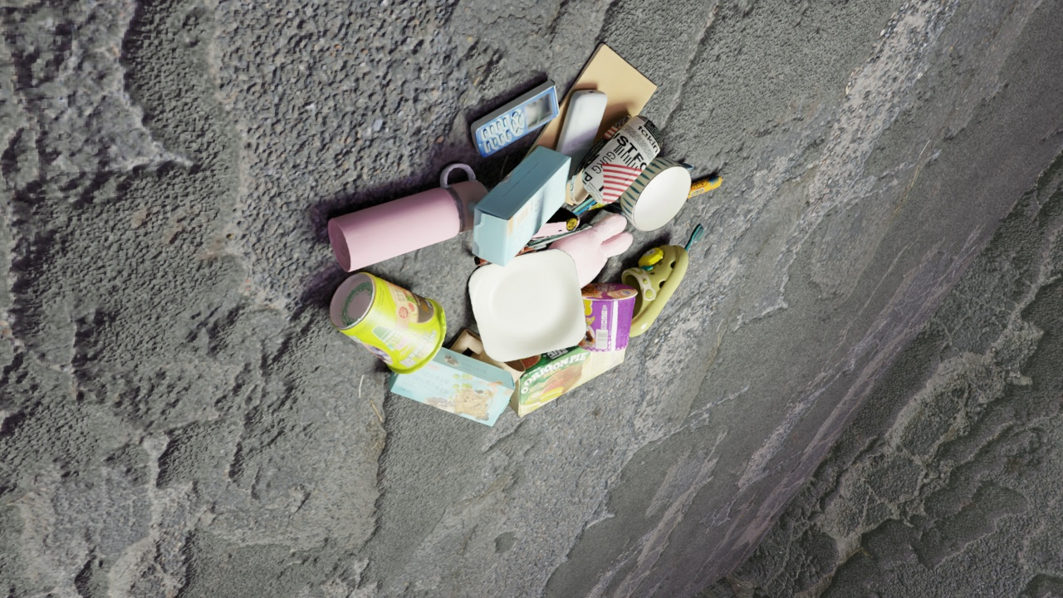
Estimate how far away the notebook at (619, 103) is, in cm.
105.5
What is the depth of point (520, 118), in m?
0.940
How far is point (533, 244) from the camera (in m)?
1.011
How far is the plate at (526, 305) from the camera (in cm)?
115.0
